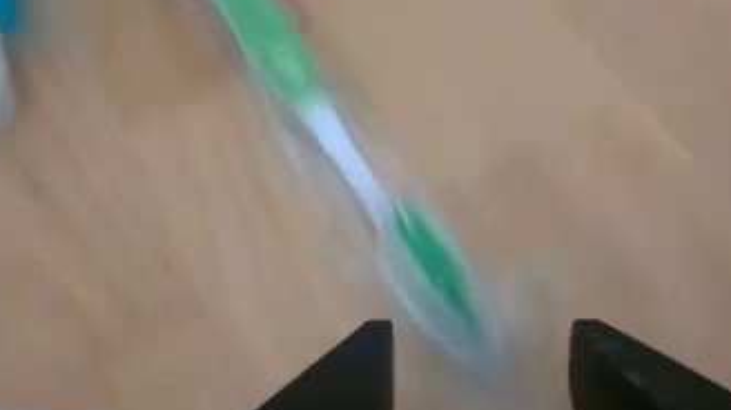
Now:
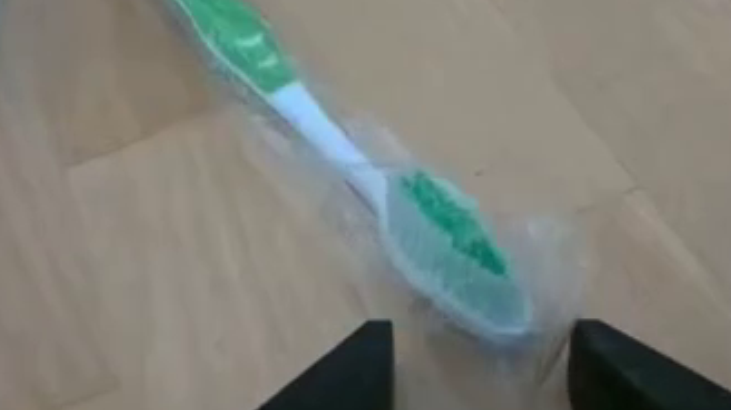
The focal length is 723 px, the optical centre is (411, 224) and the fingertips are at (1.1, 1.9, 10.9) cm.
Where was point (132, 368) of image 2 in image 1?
[210, 296]
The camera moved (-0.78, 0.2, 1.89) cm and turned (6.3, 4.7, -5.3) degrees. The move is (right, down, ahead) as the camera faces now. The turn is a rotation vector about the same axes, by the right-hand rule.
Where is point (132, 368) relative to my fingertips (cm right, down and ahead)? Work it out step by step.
Same point in image 1: (210, 296)
Lens distortion: small
Without the rotation = (210, 296) rotated by (-6.3, -4.7, 5.3) degrees = (131, 358)
Shift in y = 358 - 368 = -10 px
Pixels from centre = 358 - 224 = 134 px
Depth = (focal length · move down - pixels from centre · move ahead) / shift = (723 · 0.2 - 134 · 1.89) / (-10) = (144.6 - 253.26) / (-10) = -108.66 / (-10) = 10.9 cm
Right of the camera = (x - centre x) · depth / focal length = (132 - 411) · 10.9 / 723 = -4.2 cm
Down from the camera = (y - centre y) · depth / focal length = (368 - 224) · 10.9 / 723 = 2.2 cm
Offset = (right, down, depth) - fingertips = (-4.2, 2.2, 10.9) - (1.1, 1.9, 10.9) = (-5.3, 0.3, 0.0) cm
Between the fingers? no
